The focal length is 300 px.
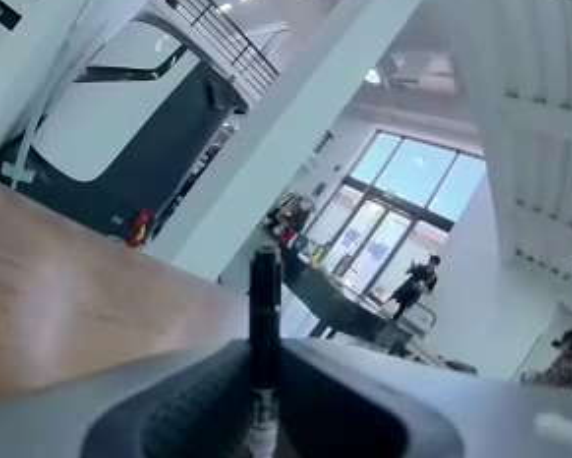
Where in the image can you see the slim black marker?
(262, 370)

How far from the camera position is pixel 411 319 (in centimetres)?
480.0

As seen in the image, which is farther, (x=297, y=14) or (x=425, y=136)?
(x=425, y=136)

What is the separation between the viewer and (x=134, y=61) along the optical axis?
103.1 centimetres

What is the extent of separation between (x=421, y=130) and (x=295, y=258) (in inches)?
263.58

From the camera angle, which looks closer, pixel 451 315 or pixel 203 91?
pixel 203 91

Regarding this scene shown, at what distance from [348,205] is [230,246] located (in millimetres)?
6348

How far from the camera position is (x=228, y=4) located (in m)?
5.628

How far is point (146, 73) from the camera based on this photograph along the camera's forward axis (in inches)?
41.85

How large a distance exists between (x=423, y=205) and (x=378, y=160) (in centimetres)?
170.4

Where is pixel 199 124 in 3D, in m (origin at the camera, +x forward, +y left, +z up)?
(1.252, 0.390, 0.472)

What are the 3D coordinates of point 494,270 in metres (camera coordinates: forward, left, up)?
(4.781, -3.673, -0.796)

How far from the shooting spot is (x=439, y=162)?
21.119 feet

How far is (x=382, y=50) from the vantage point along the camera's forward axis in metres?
1.102

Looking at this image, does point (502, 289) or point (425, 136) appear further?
point (425, 136)

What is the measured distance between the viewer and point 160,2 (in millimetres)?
4578

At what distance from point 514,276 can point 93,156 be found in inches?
237.28

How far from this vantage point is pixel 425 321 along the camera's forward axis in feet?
15.378
